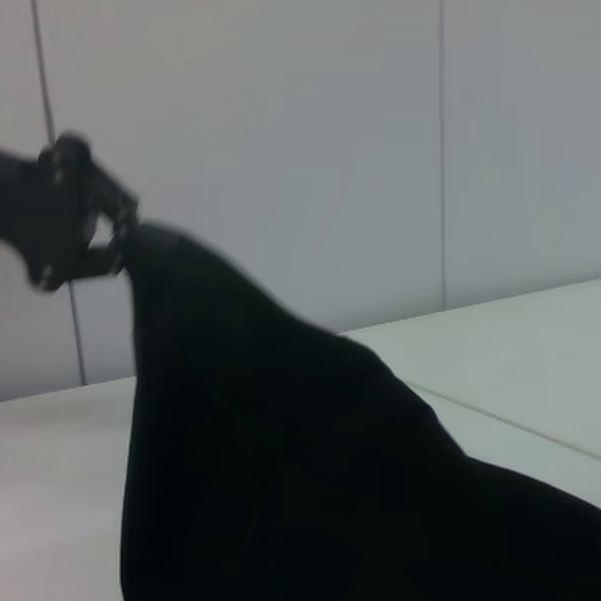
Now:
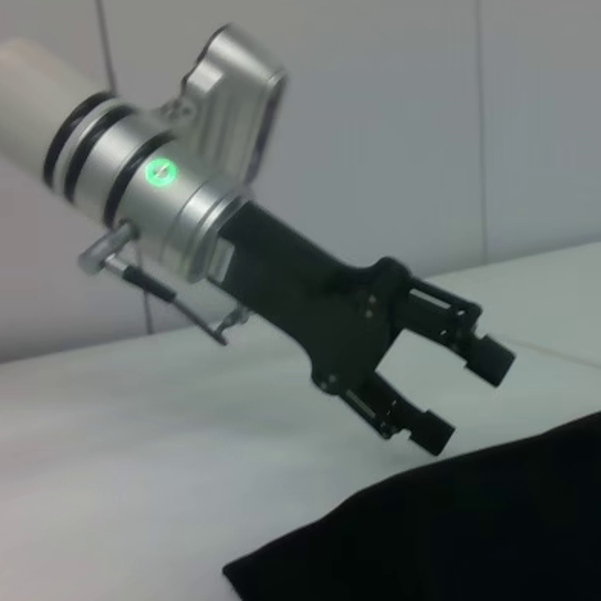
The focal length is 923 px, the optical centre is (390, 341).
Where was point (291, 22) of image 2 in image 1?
[240, 60]
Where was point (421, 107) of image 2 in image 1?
[377, 149]
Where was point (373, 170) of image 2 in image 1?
[326, 212]
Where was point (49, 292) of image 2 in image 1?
out of view
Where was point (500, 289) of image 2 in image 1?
[454, 339]
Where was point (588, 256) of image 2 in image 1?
[548, 302]
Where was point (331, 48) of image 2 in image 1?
[282, 87]
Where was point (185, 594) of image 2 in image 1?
out of view
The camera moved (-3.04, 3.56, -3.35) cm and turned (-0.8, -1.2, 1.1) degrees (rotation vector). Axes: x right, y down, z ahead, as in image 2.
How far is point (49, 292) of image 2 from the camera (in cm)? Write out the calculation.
In image 1: out of view, so can't triangulate
Estimated depth ≈ 79.7 cm
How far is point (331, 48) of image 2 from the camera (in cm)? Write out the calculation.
In image 1: (282, 87)
Lens distortion: small
Without the rotation = (282, 87) rotated by (0.8, 1.2, -1.1) degrees = (296, 76)
Disparity in x = 296 − 331 = -35 px
Pixels from centre = 296 − 390 = -94 px
Depth = (focal length × move right − pixels from centre × move ahead) ÷ disparity = (923 × (-3.04) − (-94) × (-3.35)) ÷ (-35) = (-2805.92 − 314.9) ÷ (-35) = -3120.82 ÷ (-35) = 89.2 cm
